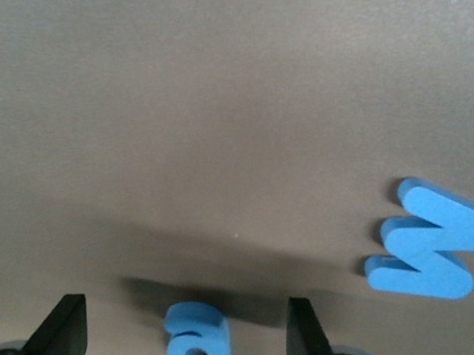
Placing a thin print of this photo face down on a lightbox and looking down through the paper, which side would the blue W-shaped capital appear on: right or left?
left
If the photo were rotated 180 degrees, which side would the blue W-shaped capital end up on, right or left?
left
